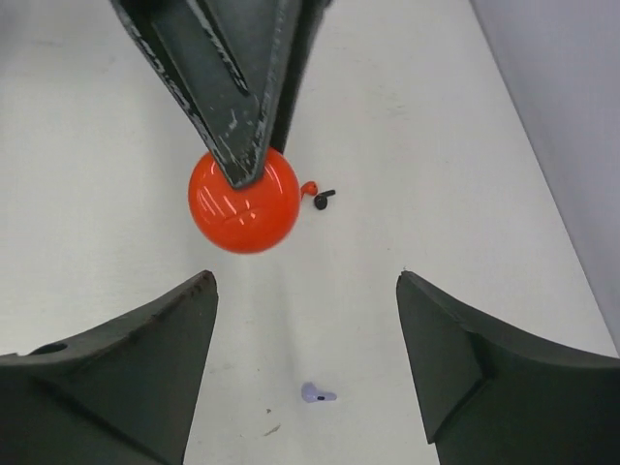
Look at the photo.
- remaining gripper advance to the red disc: 2 cm
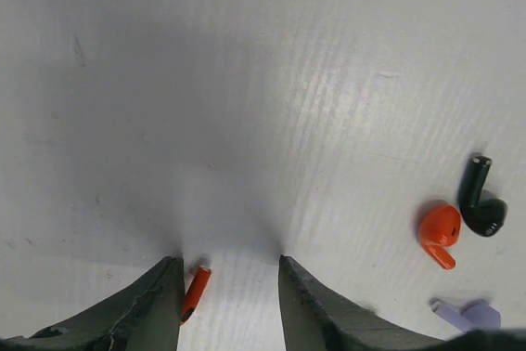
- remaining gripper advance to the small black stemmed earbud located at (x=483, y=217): 1 cm
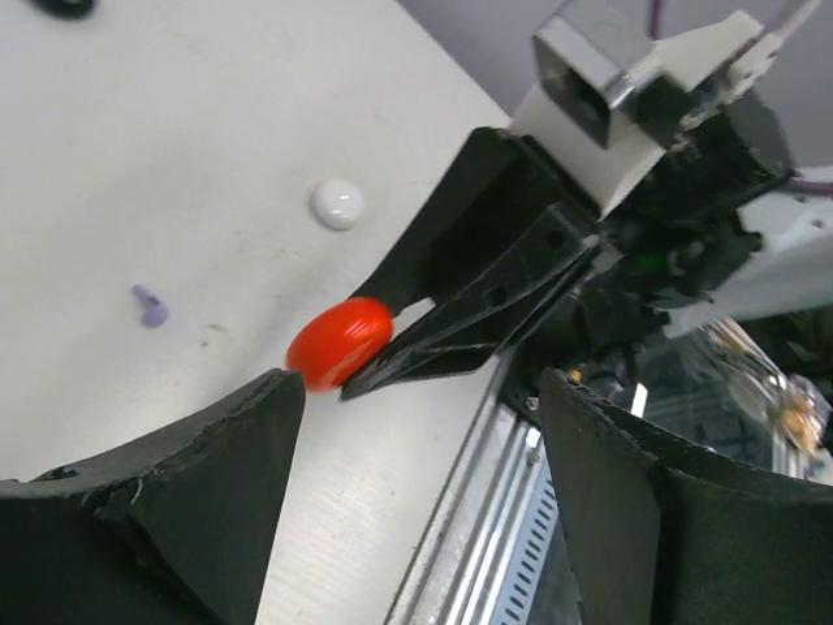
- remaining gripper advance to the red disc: 4 cm
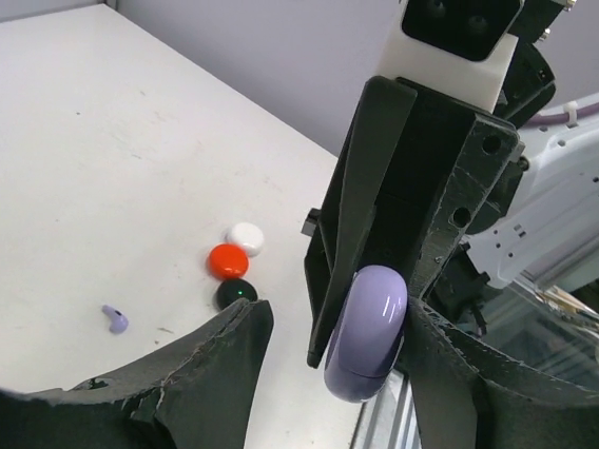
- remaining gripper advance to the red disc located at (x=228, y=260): 23 cm
